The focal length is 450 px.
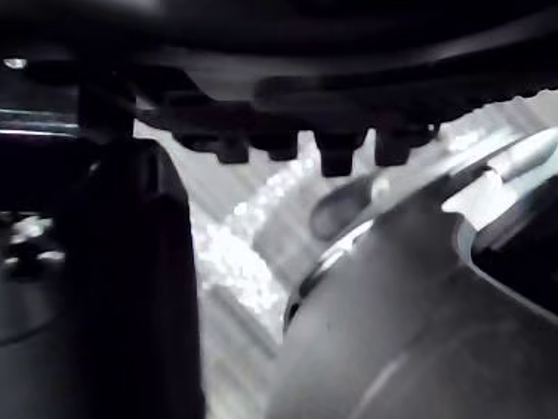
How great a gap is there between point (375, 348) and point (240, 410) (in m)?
0.696

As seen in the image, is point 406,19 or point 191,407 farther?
point 191,407

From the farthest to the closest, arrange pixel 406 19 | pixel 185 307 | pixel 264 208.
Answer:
pixel 264 208 → pixel 185 307 → pixel 406 19

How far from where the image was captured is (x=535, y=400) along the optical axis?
6.4 centimetres

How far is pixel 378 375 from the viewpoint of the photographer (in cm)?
9.0

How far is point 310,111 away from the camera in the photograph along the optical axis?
0.077m

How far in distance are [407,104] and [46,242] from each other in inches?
2.23

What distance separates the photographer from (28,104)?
0.057 m

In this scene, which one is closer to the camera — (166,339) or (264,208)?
(166,339)

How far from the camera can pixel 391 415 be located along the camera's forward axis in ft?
0.260

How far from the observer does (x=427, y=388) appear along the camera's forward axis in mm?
79

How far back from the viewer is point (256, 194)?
0.647m

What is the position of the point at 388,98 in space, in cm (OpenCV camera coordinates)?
(1.7, -1.8, 7.2)

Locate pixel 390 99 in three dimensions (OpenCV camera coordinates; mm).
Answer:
(18, -18, 72)

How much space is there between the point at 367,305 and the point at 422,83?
0.065m

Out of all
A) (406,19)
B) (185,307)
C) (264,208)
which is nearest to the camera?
(406,19)

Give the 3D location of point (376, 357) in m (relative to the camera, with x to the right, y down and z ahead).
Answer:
(0.020, 0.031, 0.095)

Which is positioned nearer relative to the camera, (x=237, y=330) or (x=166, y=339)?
(x=166, y=339)

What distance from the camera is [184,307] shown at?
0.245ft

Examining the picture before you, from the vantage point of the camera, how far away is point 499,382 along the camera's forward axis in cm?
7.0

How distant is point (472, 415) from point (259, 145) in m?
0.059

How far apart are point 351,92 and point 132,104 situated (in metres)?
0.034

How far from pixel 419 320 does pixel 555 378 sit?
3.3 cm
